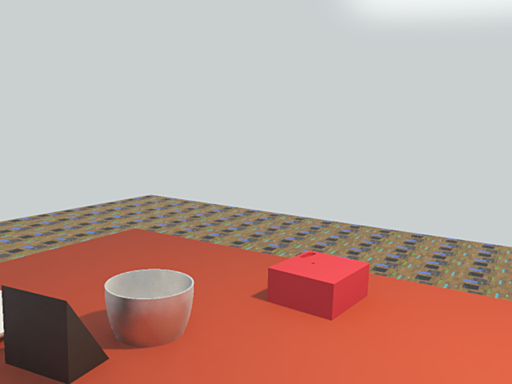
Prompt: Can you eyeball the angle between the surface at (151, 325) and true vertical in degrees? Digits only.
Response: 10

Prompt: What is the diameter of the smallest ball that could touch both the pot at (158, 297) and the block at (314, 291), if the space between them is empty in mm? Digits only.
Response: 158

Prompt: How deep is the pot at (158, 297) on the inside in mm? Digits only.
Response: 69

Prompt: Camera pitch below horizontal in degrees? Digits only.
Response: 9

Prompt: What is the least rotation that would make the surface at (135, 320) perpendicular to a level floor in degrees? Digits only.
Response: 8

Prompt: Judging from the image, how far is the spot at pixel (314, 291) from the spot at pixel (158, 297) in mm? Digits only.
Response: 253

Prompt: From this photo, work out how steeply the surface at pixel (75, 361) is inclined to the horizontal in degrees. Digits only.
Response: 90

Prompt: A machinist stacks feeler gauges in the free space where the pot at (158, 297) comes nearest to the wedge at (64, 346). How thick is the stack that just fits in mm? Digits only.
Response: 39

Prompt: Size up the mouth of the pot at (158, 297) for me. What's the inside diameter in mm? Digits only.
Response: 123

